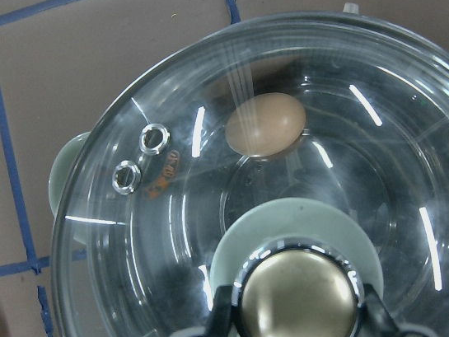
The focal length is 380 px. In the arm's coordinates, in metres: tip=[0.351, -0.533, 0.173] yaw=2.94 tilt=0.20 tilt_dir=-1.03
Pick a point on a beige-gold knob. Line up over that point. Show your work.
Beige-gold knob: pixel (298, 302)
Spot straight below the gripper: (294, 308)
Error right in the image ≈ 0.003 m
Error up in the image ≈ 0.009 m
Image right, in the arm's axes = (cos(yaw), sin(yaw)) = (cos(2.94), sin(2.94)) = (-0.980, 0.200)
Image up, in the arm's axes = (-sin(yaw), cos(yaw)) = (-0.200, -0.980)
Move = error right × image right + error up × image up = 0.003 × (-0.980, 0.200) + 0.009 × (-0.200, -0.980) = (-0.005, -0.008) m
New position = tip + move = (0.351, -0.533) + (-0.005, -0.008) = (0.346, -0.541) m
Length of the move = √((-0.005)² + (-0.008)²) = 0.009 m
Lined up already (within 0.02 m)? 0.009 < 0.02, so yes
